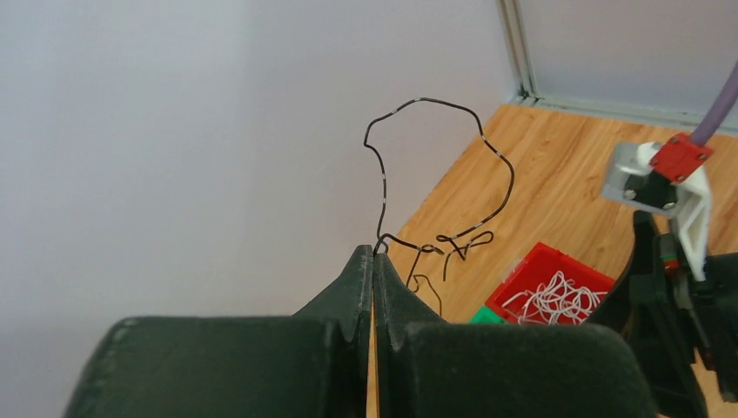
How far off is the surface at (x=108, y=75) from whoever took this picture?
Around 0.389 metres.
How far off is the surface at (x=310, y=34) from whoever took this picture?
Around 0.514 metres.
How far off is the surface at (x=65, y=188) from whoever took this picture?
Around 0.396 metres.
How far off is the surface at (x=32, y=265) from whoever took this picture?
Around 0.399 metres.
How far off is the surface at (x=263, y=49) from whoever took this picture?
Around 0.481 metres.
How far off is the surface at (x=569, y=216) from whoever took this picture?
Around 0.613 metres.
